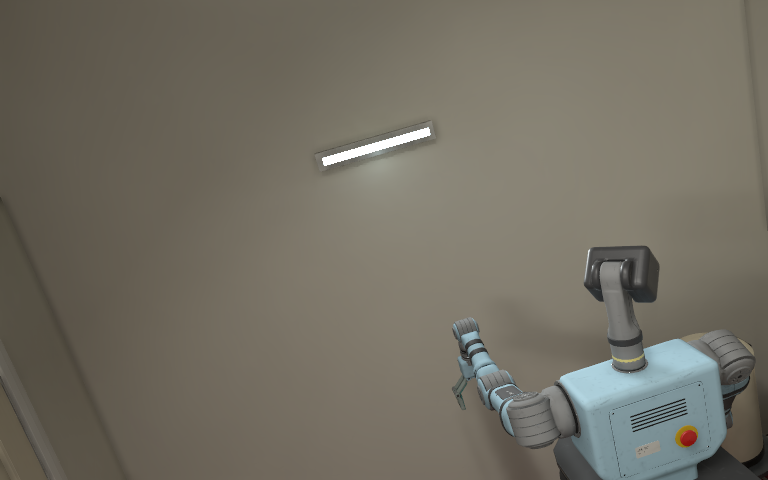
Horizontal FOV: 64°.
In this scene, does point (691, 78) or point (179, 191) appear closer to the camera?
point (179, 191)

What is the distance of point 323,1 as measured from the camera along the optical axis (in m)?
1.905

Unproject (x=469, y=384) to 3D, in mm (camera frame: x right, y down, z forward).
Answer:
(320, 541, 2290)

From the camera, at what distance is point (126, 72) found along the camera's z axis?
6.139 feet

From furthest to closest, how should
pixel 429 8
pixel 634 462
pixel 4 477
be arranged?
1. pixel 429 8
2. pixel 4 477
3. pixel 634 462

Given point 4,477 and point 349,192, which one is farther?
point 349,192

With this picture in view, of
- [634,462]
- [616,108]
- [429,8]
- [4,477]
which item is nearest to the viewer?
[634,462]

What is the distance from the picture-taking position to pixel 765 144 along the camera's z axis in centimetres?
219.9

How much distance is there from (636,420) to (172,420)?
5.262 ft

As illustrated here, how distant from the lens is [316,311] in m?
2.137

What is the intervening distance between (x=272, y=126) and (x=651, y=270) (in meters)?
1.259

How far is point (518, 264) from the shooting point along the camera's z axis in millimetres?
2206

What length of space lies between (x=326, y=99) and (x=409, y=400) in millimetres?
1125

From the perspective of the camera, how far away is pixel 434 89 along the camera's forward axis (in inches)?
79.42

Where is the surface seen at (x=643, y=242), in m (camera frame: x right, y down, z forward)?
(0.957, 0.009, 2.257)

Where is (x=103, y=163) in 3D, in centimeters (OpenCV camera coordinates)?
(-88.2, -24.0, 192.3)

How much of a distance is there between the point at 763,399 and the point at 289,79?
225.5cm

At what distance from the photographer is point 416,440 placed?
2.313 meters

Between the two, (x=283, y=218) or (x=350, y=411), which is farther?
(x=350, y=411)

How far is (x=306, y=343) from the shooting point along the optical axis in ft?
7.084

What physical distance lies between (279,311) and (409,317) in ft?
1.510

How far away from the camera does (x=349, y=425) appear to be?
2.258m

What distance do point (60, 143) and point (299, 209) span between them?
760 mm
